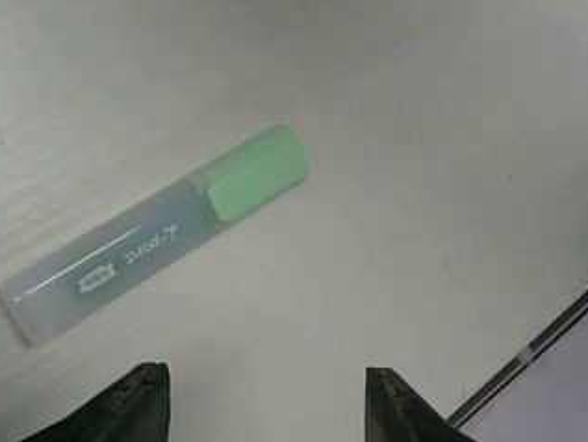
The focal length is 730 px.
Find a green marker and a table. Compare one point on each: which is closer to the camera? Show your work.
Green marker: pixel (156, 236), depth ≈ 24.2 cm
Table: pixel (492, 15), depth ≈ 32.8 cm
Compare the depths: 24.2 < 32.8
Closer to the camera: green marker
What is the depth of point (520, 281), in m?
0.363
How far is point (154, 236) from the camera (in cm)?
24.2
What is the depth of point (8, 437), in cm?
23.5
